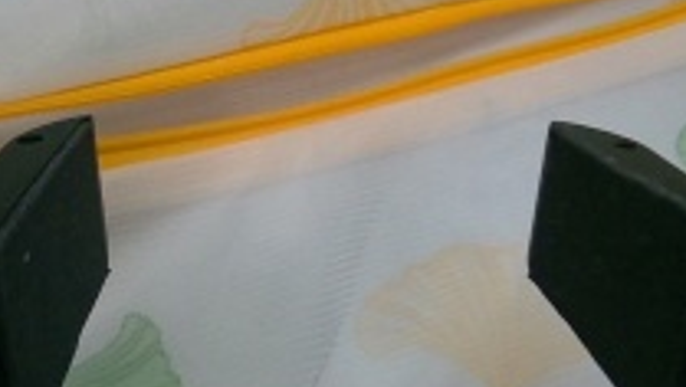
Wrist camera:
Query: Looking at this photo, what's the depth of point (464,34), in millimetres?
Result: approximately 177 mm
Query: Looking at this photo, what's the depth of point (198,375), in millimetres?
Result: approximately 127 mm
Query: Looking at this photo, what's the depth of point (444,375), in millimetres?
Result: approximately 137 mm
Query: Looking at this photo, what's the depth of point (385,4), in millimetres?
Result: approximately 175 mm
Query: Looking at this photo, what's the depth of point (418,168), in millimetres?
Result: approximately 157 mm
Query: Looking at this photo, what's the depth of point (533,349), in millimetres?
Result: approximately 143 mm
